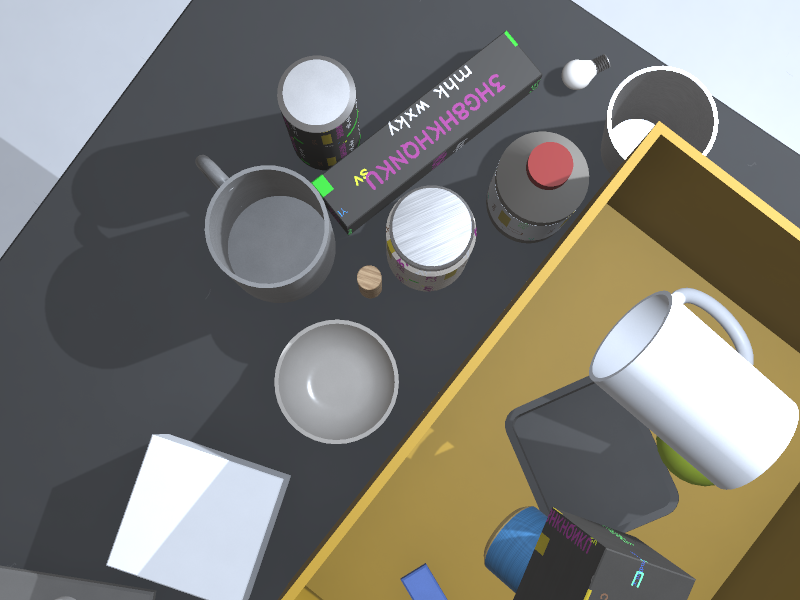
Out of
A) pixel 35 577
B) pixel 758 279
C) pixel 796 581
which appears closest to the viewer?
pixel 796 581

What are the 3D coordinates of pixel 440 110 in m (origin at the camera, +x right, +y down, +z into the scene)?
(0.030, -0.141, 0.942)

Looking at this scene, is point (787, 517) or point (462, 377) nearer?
point (462, 377)

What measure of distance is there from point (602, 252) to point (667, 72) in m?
0.15

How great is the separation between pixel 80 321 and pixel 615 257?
411mm

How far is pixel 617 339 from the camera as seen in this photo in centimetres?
80.5

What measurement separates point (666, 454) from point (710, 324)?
0.15 meters

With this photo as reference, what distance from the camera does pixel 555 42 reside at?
3.240 feet

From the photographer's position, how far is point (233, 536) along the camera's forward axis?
0.88 m

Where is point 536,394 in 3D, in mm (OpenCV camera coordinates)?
(103, 72, 957)

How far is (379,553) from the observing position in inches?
37.17

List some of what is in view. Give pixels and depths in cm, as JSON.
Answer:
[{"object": "mug", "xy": [268, 231], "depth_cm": 96.7}, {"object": "bottle", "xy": [536, 187], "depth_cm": 85.0}]

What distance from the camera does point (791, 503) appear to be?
933 millimetres

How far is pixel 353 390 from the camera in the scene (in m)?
0.95

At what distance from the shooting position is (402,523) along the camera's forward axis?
0.95m

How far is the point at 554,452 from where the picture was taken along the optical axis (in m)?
0.90

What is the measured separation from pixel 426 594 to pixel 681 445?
0.26 meters

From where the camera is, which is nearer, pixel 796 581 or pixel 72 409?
pixel 796 581
